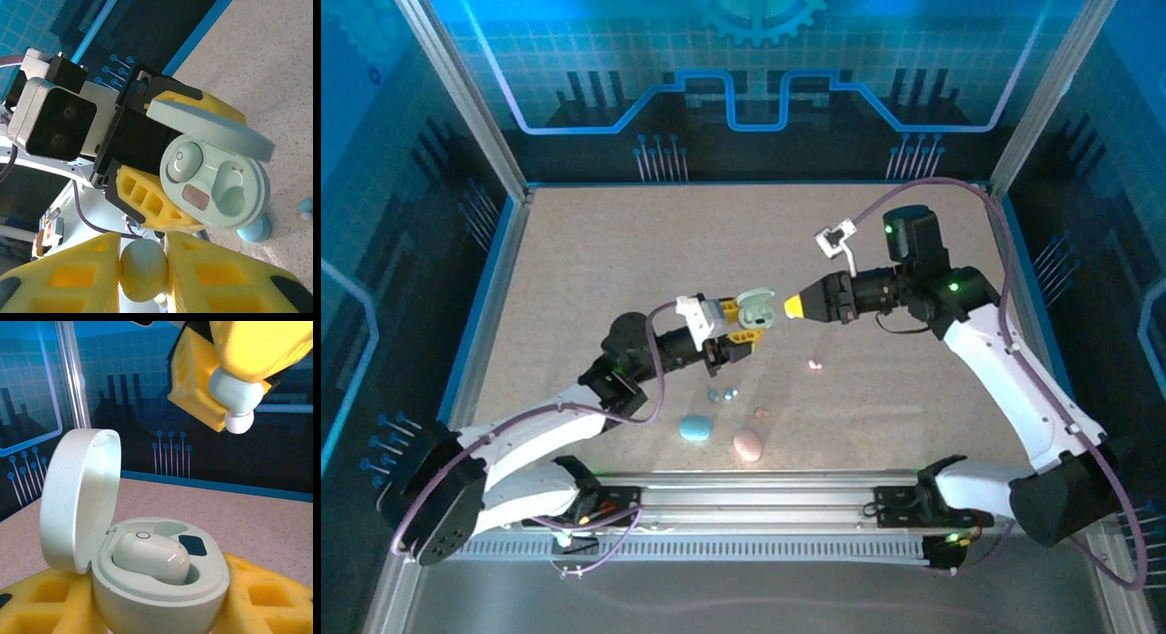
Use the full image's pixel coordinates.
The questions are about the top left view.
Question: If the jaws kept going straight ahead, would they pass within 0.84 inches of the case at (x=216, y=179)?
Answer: Nope

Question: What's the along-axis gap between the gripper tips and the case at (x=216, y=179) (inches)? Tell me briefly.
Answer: Roughly 1.8 inches ahead of the tips.

